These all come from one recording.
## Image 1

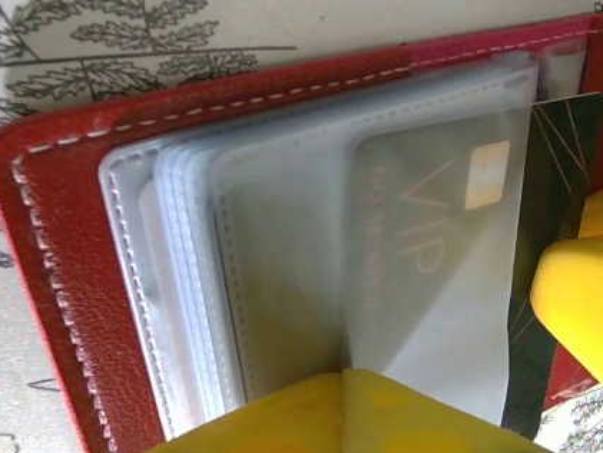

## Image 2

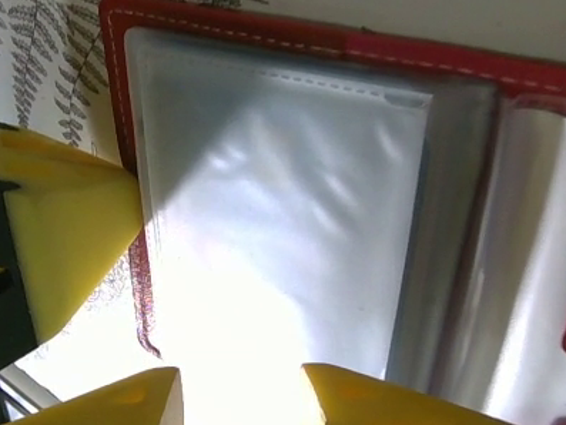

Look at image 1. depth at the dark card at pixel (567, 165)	0.102 metres
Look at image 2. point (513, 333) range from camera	0.096 metres
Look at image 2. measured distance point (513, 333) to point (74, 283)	0.085 metres
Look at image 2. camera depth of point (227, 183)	0.104 metres
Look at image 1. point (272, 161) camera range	0.069 metres
